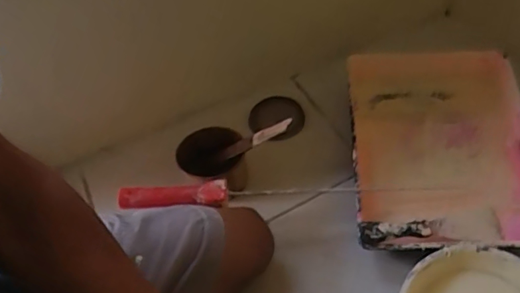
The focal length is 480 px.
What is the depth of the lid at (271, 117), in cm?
85.2
